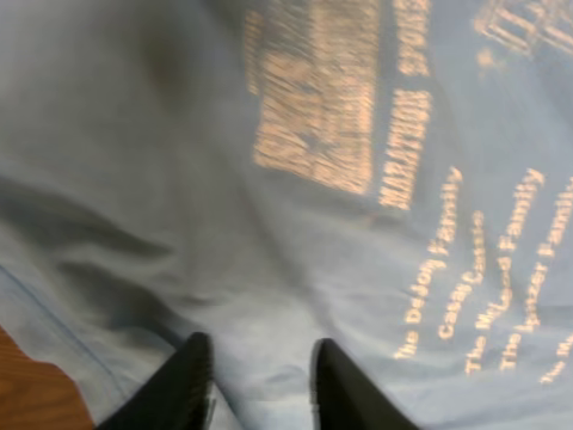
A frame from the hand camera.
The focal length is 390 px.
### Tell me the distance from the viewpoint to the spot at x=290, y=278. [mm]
Roughly 181 mm from the viewpoint.

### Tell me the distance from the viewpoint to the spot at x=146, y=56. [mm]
Roughly 135 mm from the viewpoint.

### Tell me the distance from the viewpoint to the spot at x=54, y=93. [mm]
Roughly 137 mm from the viewpoint.

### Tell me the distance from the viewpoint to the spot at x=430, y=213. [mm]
Roughly 173 mm from the viewpoint.

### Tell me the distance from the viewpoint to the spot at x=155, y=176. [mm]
Roughly 154 mm from the viewpoint.

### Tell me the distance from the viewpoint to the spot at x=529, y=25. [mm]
Roughly 144 mm from the viewpoint.

